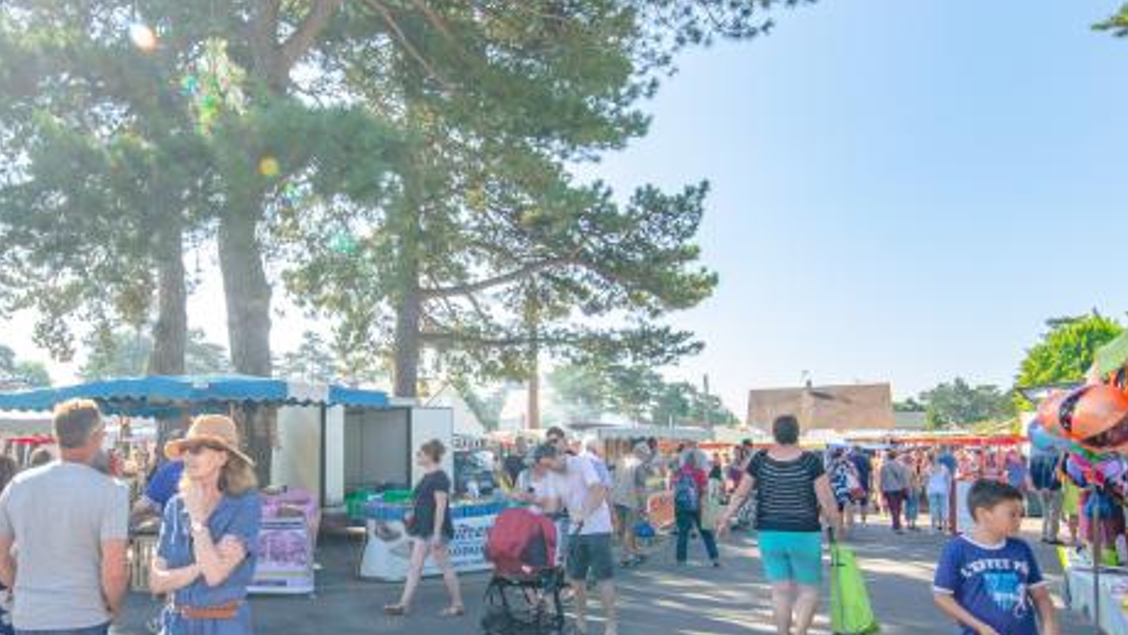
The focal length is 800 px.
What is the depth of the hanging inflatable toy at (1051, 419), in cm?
569.9
